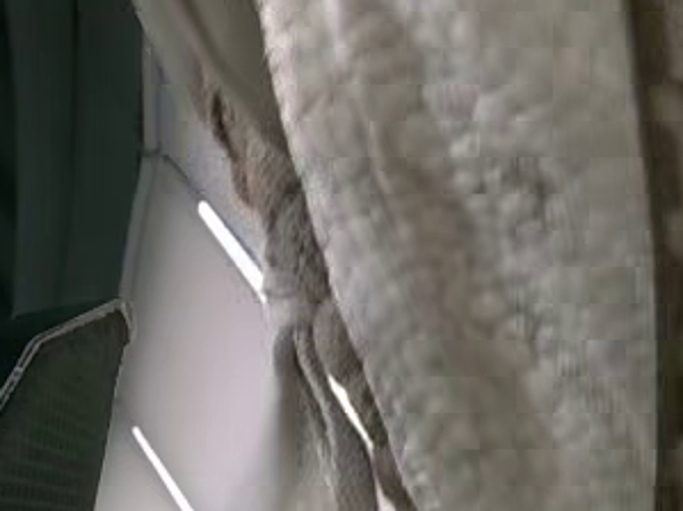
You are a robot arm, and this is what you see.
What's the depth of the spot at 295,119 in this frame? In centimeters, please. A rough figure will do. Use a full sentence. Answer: Looking through the camera, the spot at 295,119 is about 9 cm away.
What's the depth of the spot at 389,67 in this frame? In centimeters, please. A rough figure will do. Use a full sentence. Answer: Looking through the camera, the spot at 389,67 is about 8 cm away.
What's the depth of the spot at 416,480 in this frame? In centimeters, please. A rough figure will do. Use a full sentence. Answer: Looking through the camera, the spot at 416,480 is about 10 cm away.
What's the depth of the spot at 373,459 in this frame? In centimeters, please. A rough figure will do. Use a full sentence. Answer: Looking through the camera, the spot at 373,459 is about 11 cm away.
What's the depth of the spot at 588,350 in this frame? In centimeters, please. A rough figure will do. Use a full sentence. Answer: Looking through the camera, the spot at 588,350 is about 9 cm away.
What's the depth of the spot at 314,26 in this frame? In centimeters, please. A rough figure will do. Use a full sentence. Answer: Looking through the camera, the spot at 314,26 is about 9 cm away.
